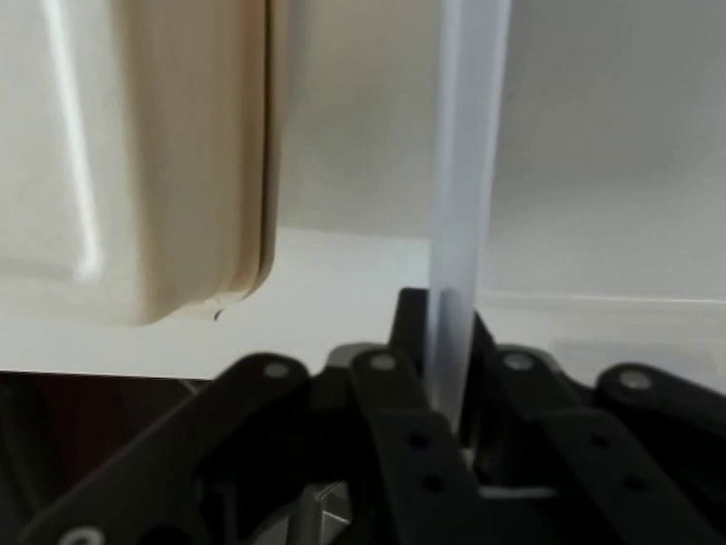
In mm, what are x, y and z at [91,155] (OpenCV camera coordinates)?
(-59, -25, 148)

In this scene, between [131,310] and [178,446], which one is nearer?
[178,446]

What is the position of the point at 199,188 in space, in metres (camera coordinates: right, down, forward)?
(-0.040, -0.021, 0.168)

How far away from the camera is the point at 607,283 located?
26.4 centimetres

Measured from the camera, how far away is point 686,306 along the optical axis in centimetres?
26.8

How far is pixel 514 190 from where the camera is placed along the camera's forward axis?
241 mm

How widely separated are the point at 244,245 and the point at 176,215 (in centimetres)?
3.3

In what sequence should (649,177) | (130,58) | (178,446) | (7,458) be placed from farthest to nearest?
(7,458), (649,177), (130,58), (178,446)

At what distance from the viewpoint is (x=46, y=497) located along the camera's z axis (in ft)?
2.808

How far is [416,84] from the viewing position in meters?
0.218

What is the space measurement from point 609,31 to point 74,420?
0.932m

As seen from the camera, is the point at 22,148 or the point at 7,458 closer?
the point at 22,148

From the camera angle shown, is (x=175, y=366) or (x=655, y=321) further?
(x=175, y=366)

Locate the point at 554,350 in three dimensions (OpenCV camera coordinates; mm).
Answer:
(73, 30, 280)

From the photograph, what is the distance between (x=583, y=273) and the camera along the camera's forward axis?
0.261 meters

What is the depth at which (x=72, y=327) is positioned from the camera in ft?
0.949

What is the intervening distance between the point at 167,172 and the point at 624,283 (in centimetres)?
17.6

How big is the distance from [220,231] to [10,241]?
52 millimetres

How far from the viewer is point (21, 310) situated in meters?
0.178

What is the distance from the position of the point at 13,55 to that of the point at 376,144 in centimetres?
12.1

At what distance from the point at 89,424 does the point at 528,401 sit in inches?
40.85

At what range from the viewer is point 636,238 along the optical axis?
25.1cm

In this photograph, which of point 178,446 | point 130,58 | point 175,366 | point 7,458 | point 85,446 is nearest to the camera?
point 178,446
